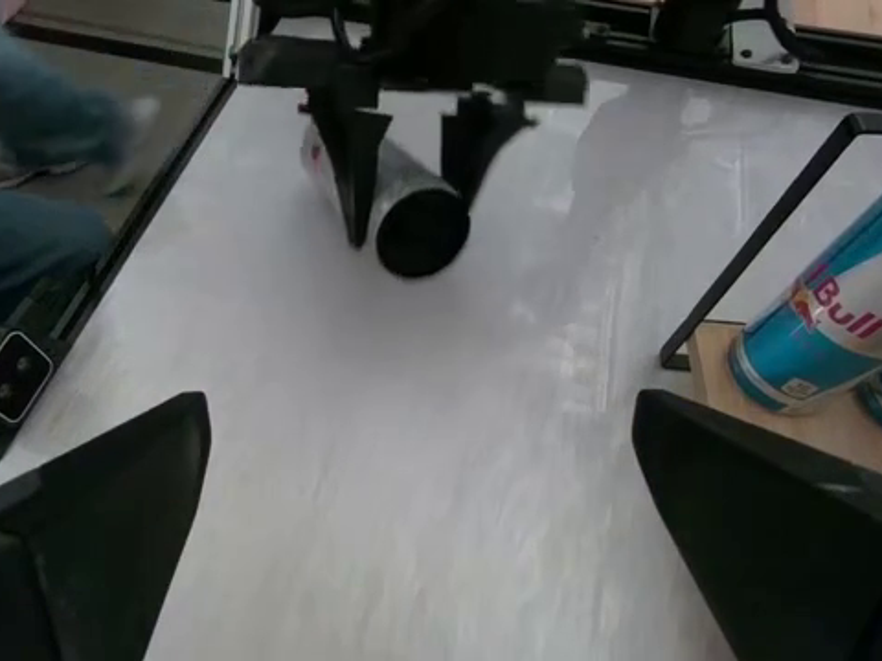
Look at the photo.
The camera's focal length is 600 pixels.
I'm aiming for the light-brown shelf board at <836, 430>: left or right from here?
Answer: right
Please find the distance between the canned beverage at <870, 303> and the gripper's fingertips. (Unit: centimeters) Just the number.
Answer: 22.3
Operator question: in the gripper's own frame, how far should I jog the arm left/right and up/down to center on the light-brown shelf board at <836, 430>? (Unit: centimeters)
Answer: 22.6 to the right / 9.5 down
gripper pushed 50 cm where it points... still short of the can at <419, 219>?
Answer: no
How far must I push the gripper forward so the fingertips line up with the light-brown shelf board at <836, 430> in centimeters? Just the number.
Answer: 16.5
